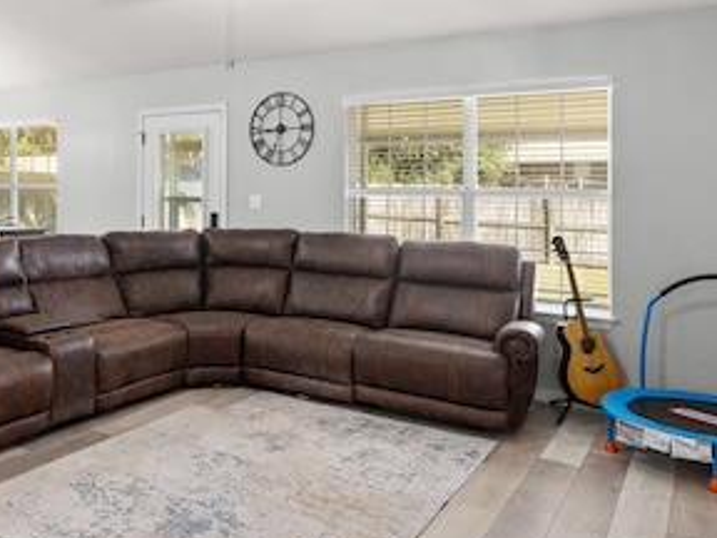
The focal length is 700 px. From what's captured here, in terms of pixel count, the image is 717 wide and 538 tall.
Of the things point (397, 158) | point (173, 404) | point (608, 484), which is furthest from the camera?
point (397, 158)

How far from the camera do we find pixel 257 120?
18.7 feet

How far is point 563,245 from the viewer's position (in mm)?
4643

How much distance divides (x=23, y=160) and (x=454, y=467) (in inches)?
229

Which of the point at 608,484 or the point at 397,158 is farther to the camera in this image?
the point at 397,158

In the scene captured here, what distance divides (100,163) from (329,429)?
3.95 meters

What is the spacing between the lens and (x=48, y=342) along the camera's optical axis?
137 inches

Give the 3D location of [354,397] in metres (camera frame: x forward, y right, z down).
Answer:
(4.29, -0.07, 0.73)

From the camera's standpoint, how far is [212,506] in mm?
2883

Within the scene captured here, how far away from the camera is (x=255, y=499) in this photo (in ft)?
9.80

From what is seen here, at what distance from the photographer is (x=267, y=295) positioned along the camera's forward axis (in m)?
5.05

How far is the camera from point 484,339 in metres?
4.33

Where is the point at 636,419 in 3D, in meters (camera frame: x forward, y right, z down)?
(3.74, 1.24, 0.68)

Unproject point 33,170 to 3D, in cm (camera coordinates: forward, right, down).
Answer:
(704, -358, -107)

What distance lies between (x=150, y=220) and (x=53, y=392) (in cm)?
307

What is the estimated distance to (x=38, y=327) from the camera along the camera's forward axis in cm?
367

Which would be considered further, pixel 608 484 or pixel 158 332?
pixel 158 332

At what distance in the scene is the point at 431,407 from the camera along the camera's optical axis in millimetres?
4090

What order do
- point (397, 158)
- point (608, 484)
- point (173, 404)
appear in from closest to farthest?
point (608, 484) → point (173, 404) → point (397, 158)

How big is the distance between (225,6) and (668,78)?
9.29ft

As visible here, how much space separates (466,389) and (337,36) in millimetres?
2668

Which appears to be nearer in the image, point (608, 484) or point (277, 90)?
point (608, 484)

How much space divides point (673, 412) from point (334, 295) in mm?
1975
